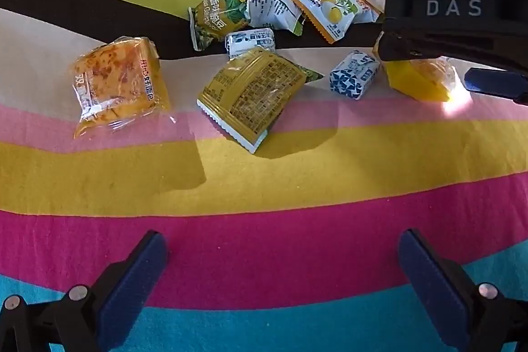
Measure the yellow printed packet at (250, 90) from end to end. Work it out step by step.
Actual size ≈ 5.2 cm
Edges: (223, 128), (277, 54)
Size in pixels = sqrt((277 - 223)^2 + (128 - 54)^2) = 92 px
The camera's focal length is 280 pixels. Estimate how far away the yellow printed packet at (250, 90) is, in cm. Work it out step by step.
Depth = focal length * actual size / size in pixels = 280 * 5.2 / 92 = 15.8 cm
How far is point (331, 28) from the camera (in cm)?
20.7
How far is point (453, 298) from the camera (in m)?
0.064
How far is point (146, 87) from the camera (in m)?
0.140
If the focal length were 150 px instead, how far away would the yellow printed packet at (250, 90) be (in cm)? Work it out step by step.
Depth = focal length * actual size / size in pixels = 150 * 5.2 / 92 = 8.5 cm
